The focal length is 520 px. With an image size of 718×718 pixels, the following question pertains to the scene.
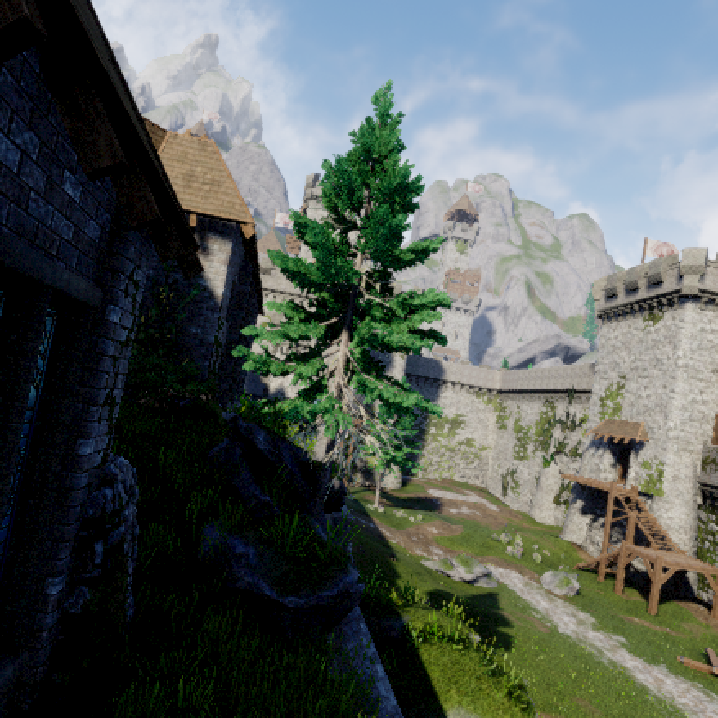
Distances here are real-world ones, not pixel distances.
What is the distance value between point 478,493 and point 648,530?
2924cm

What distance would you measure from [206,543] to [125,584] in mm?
2322

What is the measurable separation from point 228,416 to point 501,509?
50733mm

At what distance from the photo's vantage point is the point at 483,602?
26838mm

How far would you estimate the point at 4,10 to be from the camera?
92.8 inches

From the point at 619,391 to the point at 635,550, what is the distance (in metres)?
14.5

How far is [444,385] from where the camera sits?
232 ft

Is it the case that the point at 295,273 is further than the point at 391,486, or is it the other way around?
the point at 391,486

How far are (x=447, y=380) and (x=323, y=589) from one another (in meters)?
63.3

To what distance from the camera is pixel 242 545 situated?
883 centimetres

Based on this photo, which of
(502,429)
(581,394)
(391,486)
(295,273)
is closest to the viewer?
(295,273)

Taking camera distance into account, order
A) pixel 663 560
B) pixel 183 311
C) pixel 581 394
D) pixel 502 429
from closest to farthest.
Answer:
pixel 183 311 → pixel 663 560 → pixel 581 394 → pixel 502 429

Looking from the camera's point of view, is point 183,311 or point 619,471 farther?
point 619,471

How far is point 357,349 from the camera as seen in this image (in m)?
11.9

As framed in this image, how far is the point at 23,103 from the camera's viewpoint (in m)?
3.59

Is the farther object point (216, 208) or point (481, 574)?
point (481, 574)

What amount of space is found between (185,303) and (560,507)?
4804cm

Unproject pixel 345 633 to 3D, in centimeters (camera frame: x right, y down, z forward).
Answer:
(-26, 487, 922)

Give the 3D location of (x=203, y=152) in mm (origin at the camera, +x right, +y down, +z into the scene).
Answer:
(-5315, -6988, 17542)

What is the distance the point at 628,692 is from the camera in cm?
2044

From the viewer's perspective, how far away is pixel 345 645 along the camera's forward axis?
29.2 ft

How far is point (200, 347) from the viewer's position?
1600 centimetres

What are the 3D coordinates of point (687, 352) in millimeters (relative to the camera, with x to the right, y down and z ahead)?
(22397, -446, 37349)
